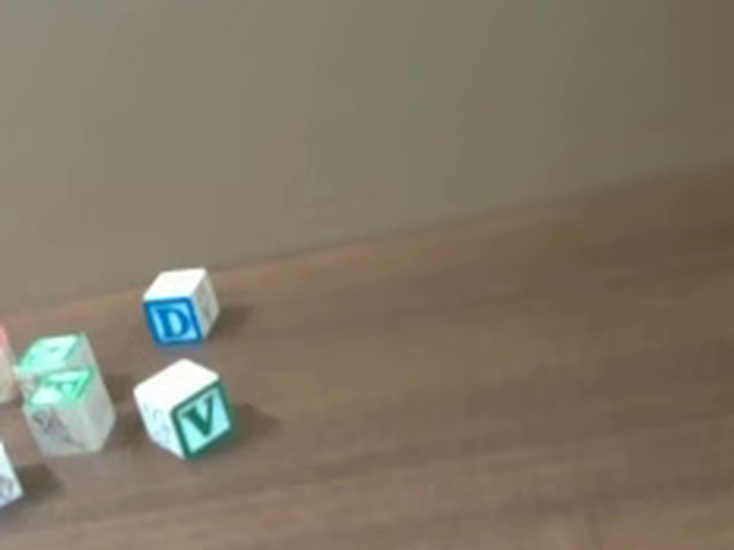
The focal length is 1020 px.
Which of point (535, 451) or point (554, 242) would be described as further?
point (554, 242)

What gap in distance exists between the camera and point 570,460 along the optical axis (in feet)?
1.300

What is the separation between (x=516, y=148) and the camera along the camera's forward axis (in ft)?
1.995

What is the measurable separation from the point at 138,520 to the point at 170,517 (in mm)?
14

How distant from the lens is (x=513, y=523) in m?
0.370

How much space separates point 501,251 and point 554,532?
9.14 inches

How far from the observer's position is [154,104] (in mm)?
591

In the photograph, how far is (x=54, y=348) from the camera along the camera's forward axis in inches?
20.33

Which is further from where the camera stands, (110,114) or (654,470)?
(110,114)

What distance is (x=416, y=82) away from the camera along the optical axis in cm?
58.9

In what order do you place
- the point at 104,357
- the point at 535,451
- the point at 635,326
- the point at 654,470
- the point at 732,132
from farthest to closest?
the point at 732,132 → the point at 104,357 → the point at 635,326 → the point at 535,451 → the point at 654,470

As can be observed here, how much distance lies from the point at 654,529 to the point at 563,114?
30.8 cm

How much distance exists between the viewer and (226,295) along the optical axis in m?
0.597

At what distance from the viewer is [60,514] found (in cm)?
43.9

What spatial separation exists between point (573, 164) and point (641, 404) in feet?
0.761

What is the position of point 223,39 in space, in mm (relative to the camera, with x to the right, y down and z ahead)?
(-81, -134, 575)

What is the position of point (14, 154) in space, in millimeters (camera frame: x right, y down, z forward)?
(-208, -72, 603)

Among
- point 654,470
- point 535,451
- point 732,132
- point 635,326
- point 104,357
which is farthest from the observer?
point 732,132

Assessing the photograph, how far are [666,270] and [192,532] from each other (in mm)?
265

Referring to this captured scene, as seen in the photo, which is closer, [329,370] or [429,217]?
[329,370]

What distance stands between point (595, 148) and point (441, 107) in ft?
0.319

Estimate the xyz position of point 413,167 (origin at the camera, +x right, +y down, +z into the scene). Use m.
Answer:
(0.029, -0.065, 0.612)

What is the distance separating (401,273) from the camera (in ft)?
1.877
